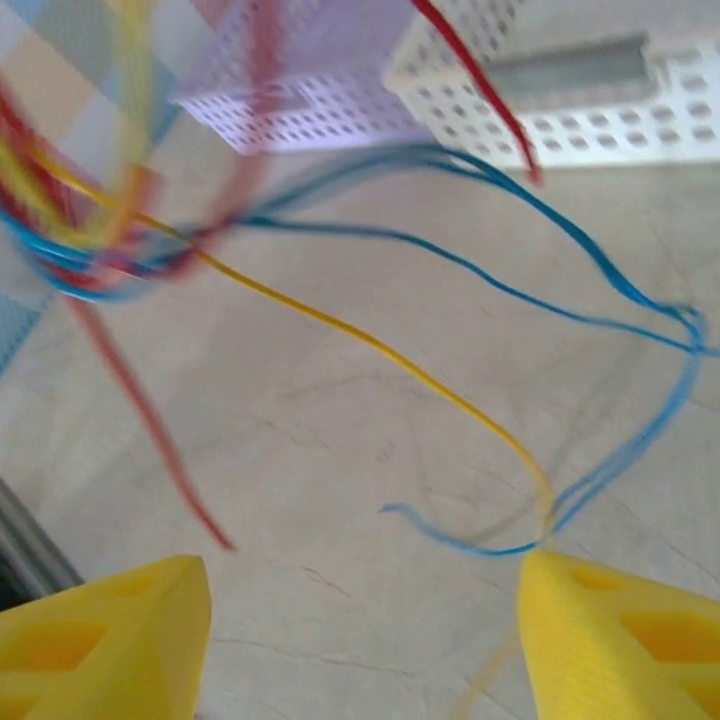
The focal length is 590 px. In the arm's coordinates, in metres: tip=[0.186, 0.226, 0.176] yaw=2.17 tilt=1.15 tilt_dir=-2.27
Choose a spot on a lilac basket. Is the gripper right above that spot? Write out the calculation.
Lilac basket: at (336, 104)
Going straight down, the gripper lands at: (604, 687)
Offset right in the picture ≈ -0.081 m
Offset up in the picture ≈ 0.358 m
Picture right, in the arm's axes = (cos(yaw), sin(yaw)) = (cos(2.17), sin(2.17)) = (-0.564, 0.826)
Picture up, in the arm's axes = (-sin(yaw), cos(yaw)) = (-0.826, -0.564)
Move = offset right · picture right + offset up · picture up = -0.081 · (-0.564, 0.826) + 0.358 · (-0.826, -0.564) = (-0.250, -0.269) m
Goal = tip + move = (0.186, 0.226) + (-0.250, -0.269) = (-0.064, -0.043) m
Distance to move = √((-0.250)² + (-0.269)²) = 0.367 m
Lined up (within 0.02 m)? 0.367 ≥ 0.02, so no
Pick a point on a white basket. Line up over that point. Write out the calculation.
White basket: at (716, 93)
Going straight down, the gripper lands at: (604, 687)
Offset right in the picture ≈ 0.107 m
Offset up in the picture ≈ 0.205 m
Picture right, in the arm's axes = (cos(yaw), sin(yaw)) = (cos(2.17), sin(2.17)) = (-0.564, 0.826)
Picture up, in the arm's axes = (-sin(yaw), cos(yaw)) = (-0.826, -0.564)
Move = offset right · picture right + offset up · picture up = 0.107 · (-0.564, 0.826) + 0.205 · (-0.826, -0.564) = (-0.230, -0.027) m
Goal = tip + move = (0.186, 0.226) + (-0.230, -0.027) = (-0.044, 0.199) m
Distance to move = √((-0.230)² + (-0.027)²) = 0.232 m
Lined up before moving (within 0.02 m)? 0.232 ≥ 0.02, so no
